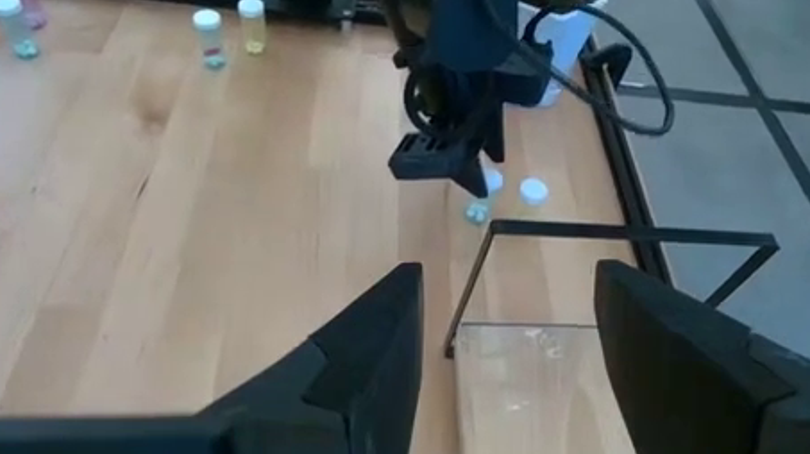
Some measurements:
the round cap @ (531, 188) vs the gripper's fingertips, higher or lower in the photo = higher
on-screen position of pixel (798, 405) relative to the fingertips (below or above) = below
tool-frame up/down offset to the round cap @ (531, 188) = down: 0.13 metres
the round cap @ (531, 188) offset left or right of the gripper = right: 0.05 metres
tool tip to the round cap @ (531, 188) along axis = 0.42 metres
